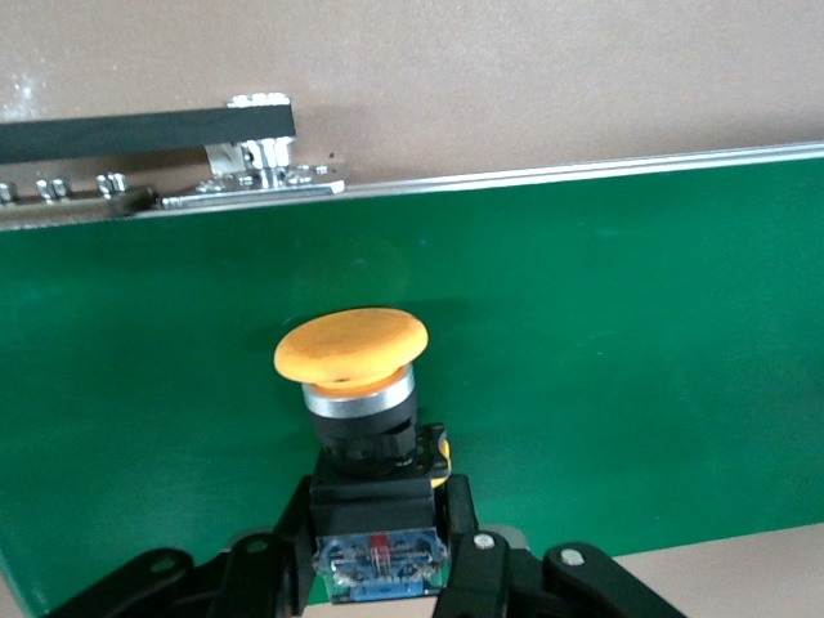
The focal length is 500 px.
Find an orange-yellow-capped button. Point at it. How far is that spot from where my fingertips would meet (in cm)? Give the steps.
Where the fingertips would meet: at (384, 503), depth ≈ 16.4 cm
Orange-yellow-capped button: at (350, 350), depth ≈ 11.3 cm
Forward = object depth − fingertip depth = 11.3 − 16.4 = -5.1 cm
Right of the fingertips ≈ -0.4 cm
Down from the fingertips ≈ -5.4 cm
Straight-line distance = √(forward² + right² + down²) = √((-5.1)² + (-0.4)² + (-5.4)²) = 7.4 cm
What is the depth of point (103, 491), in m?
0.160
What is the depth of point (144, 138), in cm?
14.2
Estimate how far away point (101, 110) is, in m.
0.179
